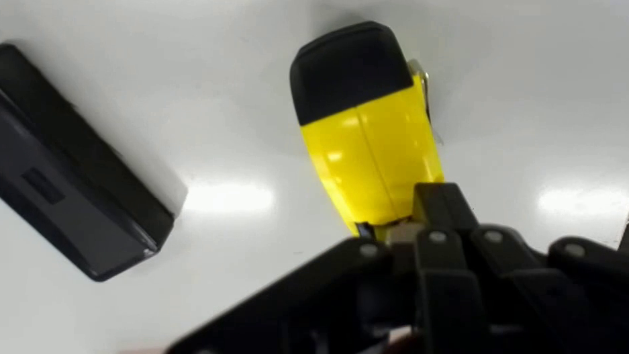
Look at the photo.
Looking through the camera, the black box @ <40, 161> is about 9.2 inches away.
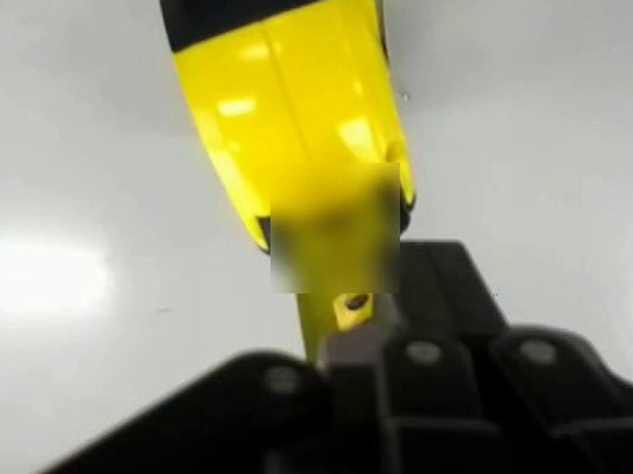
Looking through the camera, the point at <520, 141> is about 12.3 inches away.
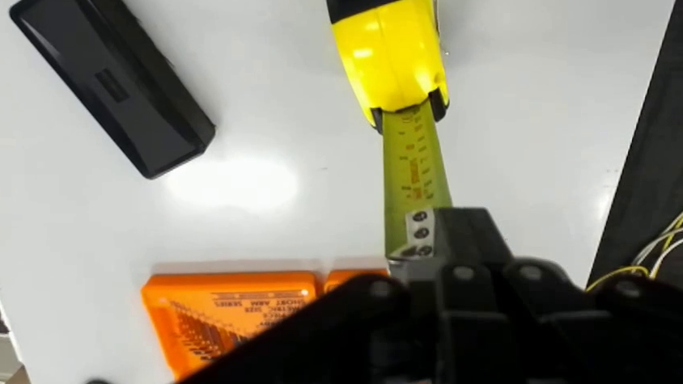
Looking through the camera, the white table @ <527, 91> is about 13.8 inches away.
